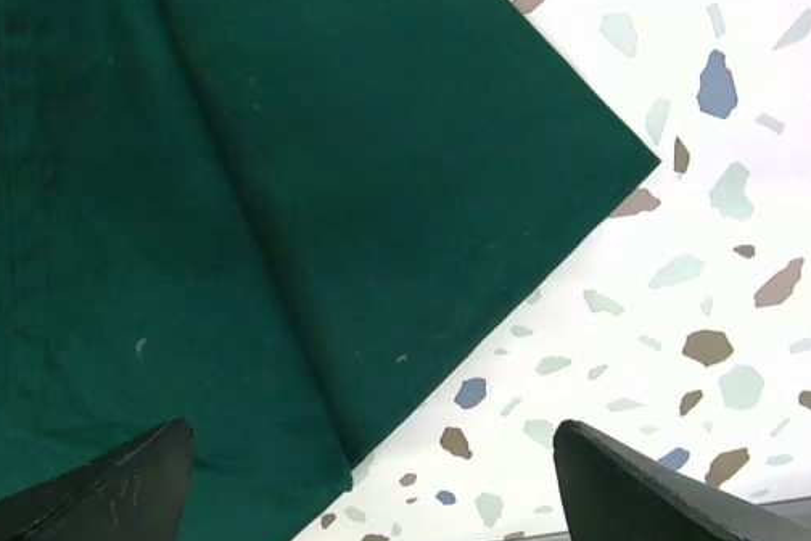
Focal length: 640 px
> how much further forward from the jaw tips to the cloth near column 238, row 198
Only counting the approach direction, the cloth near column 238, row 198 is forward of the fingertip plane by 0.101 metres.
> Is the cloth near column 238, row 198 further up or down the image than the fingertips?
In the image, the cloth near column 238, row 198 appears further up.
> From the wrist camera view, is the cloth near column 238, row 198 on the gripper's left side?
Yes.
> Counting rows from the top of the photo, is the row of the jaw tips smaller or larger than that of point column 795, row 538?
The row number is smaller for the jaw tips.
